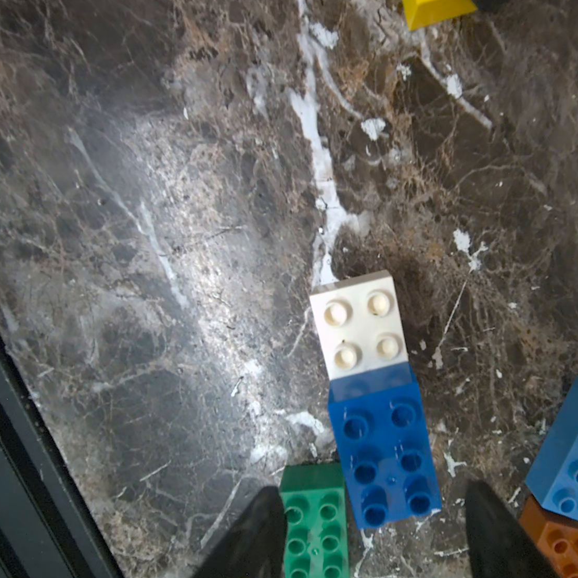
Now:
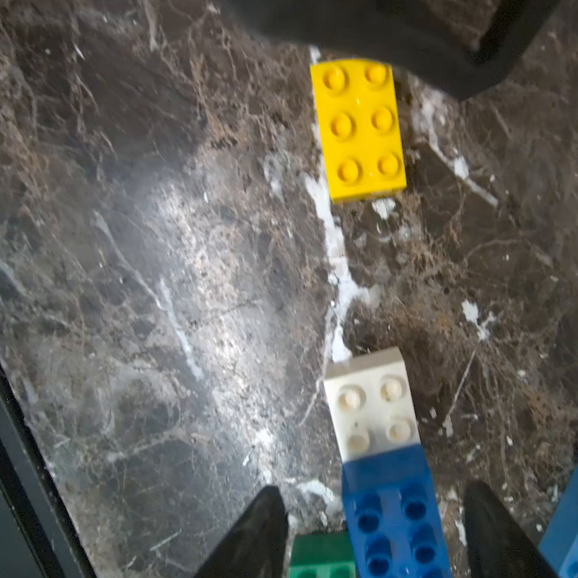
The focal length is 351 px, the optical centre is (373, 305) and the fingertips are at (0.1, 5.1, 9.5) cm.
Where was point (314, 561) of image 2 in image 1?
[304, 487]
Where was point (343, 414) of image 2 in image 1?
[330, 330]
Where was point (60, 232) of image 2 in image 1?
[32, 149]
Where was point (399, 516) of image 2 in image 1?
[387, 428]
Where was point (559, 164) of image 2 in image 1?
[556, 84]
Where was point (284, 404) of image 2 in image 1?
[272, 334]
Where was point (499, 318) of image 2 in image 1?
[490, 248]
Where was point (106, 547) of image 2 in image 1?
[96, 477]
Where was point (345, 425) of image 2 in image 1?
[331, 341]
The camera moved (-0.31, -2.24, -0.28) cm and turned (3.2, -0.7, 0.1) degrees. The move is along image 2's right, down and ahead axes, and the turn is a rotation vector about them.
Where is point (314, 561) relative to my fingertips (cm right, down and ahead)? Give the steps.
Match in image 1: (304, 487)
Lens distortion: small, but non-square pixels can throw off triangulation
Estimated depth ≈ 16.7 cm
Right of the camera ≈ -2.8 cm
Down from the camera ≈ 11.4 cm
Offset = (right, down, depth) - fingertips = (-2.8, 11.4, 16.7) - (0.1, 5.1, 9.5) = (-2.9, 6.3, 7.2) cm
Between the fingers? no
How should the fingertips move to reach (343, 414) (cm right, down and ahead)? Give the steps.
Match in image 1: (330, 330)
Lens distortion: small, but non-square pixels can throw off triangulation
Estimated depth ≈ 13.3 cm
Right of the camera ≈ -1.1 cm
Down from the camera ≈ 3.9 cm
Offset = (right, down, depth) - fingertips = (-1.1, 3.9, 13.3) - (0.1, 5.1, 9.5) = (-1.2, -1.2, 3.8) cm
Between the fingers? no
